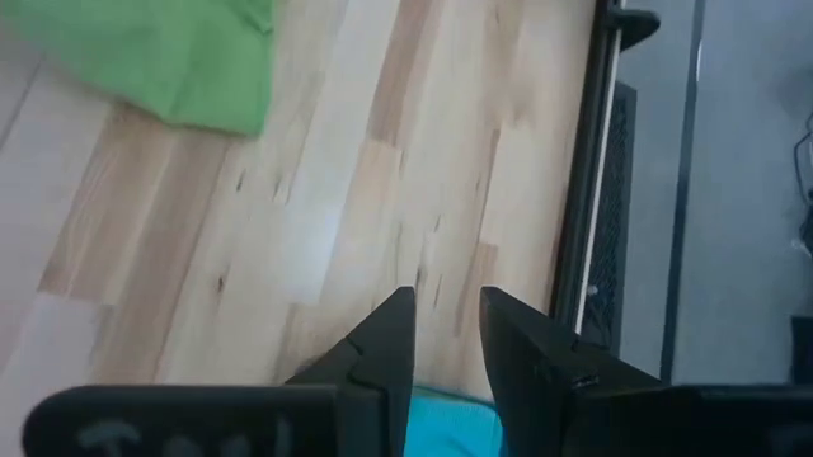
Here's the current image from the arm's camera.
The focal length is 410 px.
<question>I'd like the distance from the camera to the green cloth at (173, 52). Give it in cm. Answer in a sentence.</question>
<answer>The camera depth at the green cloth is 30.0cm.</answer>
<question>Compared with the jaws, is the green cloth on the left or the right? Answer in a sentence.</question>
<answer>The side of the gripper that the green cloth is on is the left.</answer>
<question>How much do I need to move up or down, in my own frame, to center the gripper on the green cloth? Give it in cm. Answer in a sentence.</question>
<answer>The up/down offset of the green cloth from the tool axis, in the gripper frame, is 7.3cm up.</answer>
